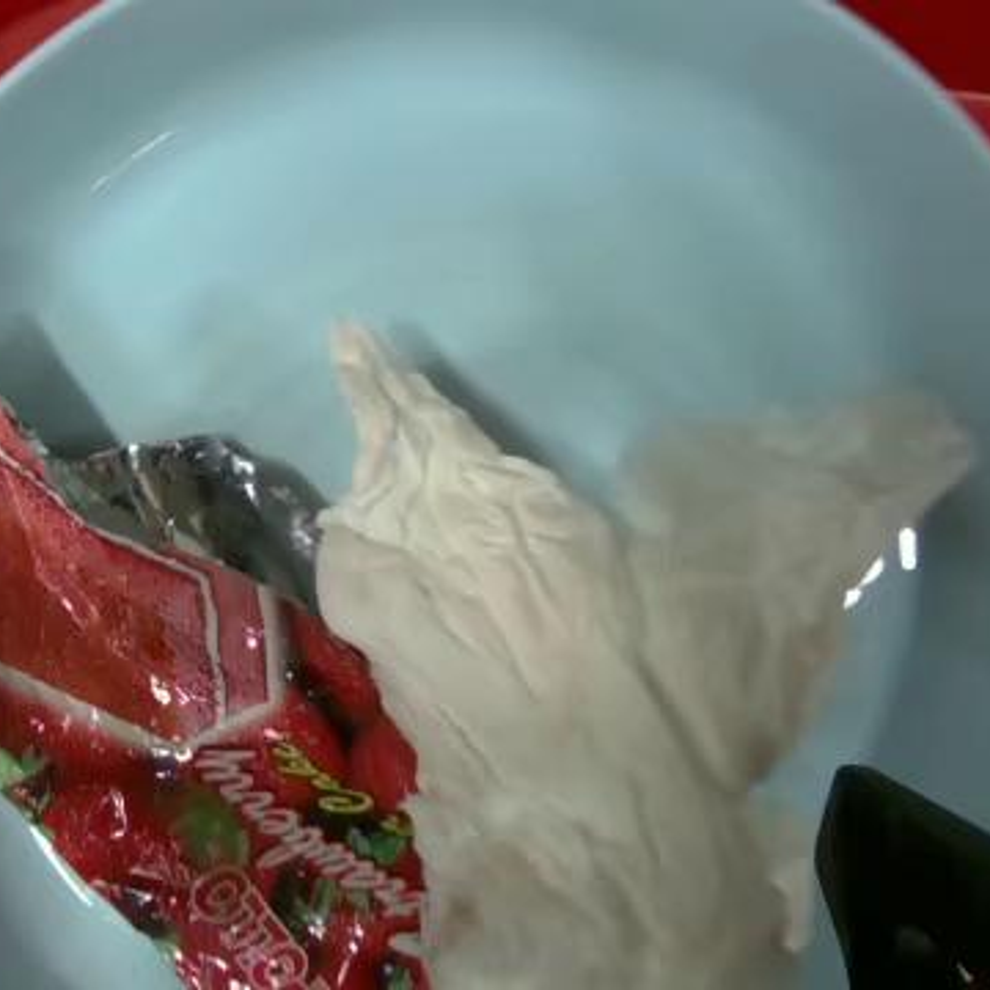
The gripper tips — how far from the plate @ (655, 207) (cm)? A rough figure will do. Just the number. 9
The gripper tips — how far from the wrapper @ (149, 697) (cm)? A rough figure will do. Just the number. 4
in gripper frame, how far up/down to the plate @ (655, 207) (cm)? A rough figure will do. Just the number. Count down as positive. -5
